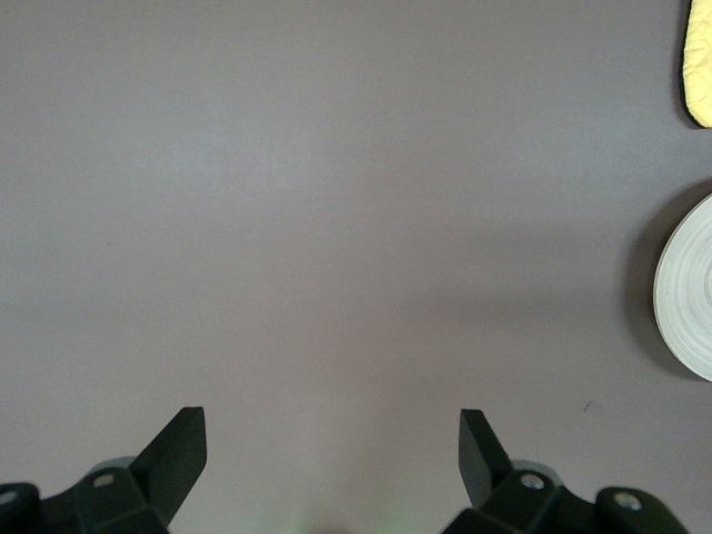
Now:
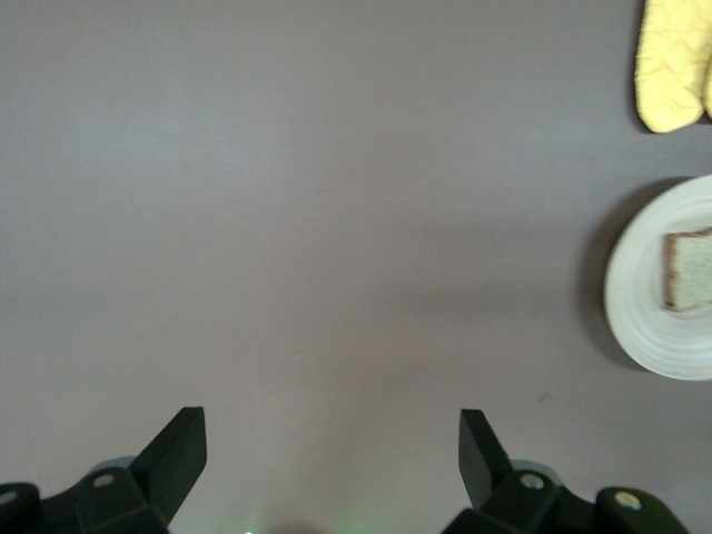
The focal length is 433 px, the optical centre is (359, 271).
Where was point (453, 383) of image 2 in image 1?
[492, 389]
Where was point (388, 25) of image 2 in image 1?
[422, 31]
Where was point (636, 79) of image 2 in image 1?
[685, 72]
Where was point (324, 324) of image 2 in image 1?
[361, 329]
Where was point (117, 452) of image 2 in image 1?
hidden
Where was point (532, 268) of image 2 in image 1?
[574, 272]
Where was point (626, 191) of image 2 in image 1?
[675, 190]
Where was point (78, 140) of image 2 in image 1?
[129, 155]
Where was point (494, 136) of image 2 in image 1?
[531, 137]
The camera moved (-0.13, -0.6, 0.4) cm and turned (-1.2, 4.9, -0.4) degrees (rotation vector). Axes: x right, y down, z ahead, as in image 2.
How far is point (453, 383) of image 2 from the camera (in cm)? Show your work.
In image 1: (492, 389)
Lens distortion: small
Without the rotation = (492, 389) rotated by (1.2, -4.9, 0.4) degrees = (451, 378)
Parallax in y = 378 - 383 = -5 px, too small to triangulate
Depth: about 66.1 cm
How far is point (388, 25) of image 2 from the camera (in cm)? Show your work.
In image 1: (422, 31)
Lens distortion: small
Without the rotation = (422, 31) rotated by (1.2, -4.9, 0.4) degrees = (387, 22)
Parallax in y = 22 - 25 = -3 px, too small to triangulate
Depth: about 55.2 cm
